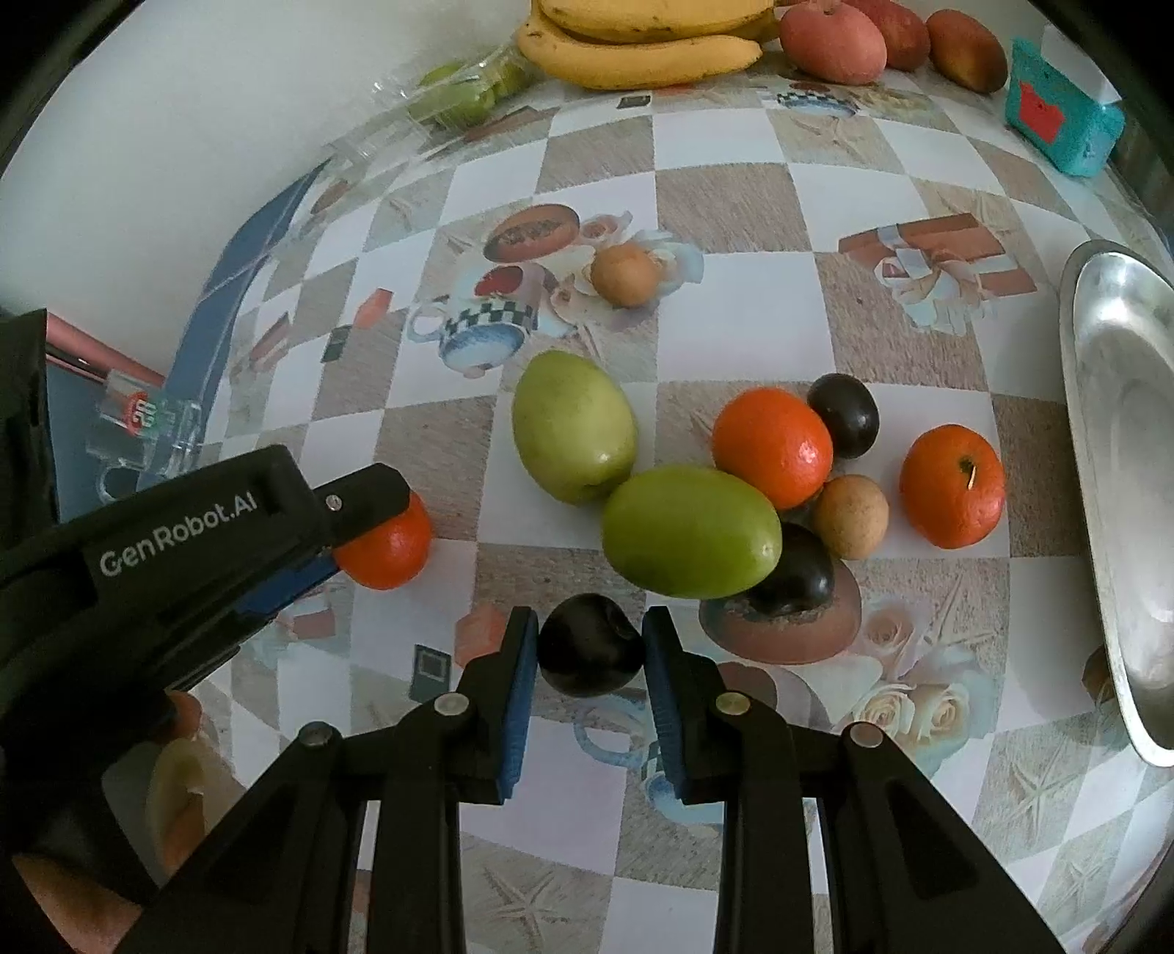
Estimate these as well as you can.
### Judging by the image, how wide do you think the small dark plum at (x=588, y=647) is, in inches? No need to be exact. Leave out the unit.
1

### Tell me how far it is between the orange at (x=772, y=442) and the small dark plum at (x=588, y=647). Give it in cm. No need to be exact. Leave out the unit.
7

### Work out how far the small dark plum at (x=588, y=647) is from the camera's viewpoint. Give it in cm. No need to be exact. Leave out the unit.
10

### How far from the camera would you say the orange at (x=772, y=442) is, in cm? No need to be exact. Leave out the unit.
11

